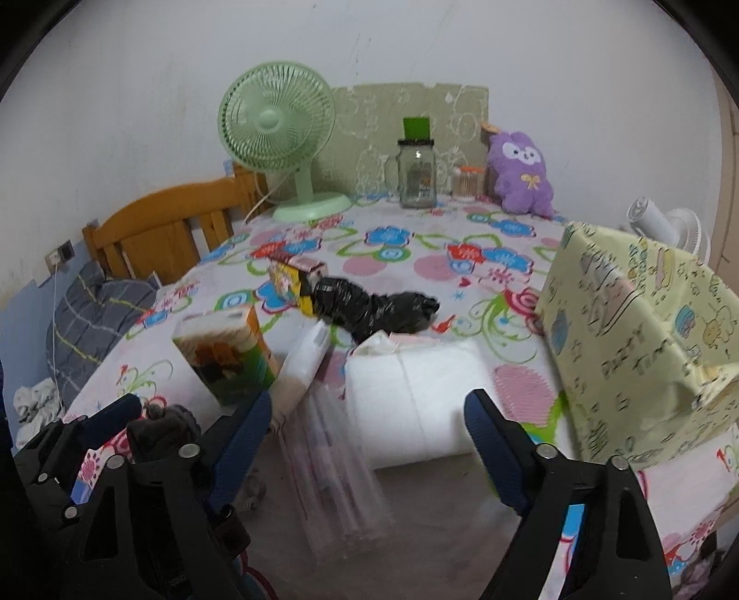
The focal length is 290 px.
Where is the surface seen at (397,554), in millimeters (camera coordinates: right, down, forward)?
(15, 116, 103)

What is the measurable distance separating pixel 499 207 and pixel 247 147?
50.9cm

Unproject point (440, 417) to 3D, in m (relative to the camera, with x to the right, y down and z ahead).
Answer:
(0.039, 0.054, 0.141)

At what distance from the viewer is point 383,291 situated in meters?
0.291

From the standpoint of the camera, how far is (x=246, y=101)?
13.61 inches

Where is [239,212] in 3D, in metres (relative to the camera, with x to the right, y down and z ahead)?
(-0.357, -0.291, 0.702)

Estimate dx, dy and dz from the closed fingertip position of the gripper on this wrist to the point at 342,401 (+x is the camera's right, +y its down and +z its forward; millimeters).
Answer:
(-16, 14, 33)

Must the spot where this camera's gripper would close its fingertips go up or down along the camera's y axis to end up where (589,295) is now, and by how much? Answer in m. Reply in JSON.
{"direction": "up", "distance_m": 0.049}

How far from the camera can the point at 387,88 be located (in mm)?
492

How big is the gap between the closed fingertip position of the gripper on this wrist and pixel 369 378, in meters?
0.028

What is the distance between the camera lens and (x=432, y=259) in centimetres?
34.1

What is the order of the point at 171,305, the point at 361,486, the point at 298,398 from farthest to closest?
1. the point at 171,305
2. the point at 298,398
3. the point at 361,486

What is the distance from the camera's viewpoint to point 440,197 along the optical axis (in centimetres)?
60.2

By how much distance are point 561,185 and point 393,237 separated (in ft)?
1.757

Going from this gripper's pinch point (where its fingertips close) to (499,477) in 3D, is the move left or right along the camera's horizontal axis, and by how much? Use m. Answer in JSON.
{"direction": "right", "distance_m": 0.041}

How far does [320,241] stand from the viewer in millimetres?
423

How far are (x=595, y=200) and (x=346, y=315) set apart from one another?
0.791 m

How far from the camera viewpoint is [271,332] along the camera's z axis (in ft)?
0.832

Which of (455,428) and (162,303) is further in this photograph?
(162,303)

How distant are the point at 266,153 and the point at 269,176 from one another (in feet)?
0.849

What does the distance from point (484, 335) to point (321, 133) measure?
16.41 inches

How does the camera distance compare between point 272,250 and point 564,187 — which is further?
point 564,187

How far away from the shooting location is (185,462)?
2.40 inches

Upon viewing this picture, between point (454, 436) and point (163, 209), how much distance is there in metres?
0.953

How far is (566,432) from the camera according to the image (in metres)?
0.141

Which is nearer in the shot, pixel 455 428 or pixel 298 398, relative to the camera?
pixel 455 428

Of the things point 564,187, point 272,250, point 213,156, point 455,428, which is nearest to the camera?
point 455,428
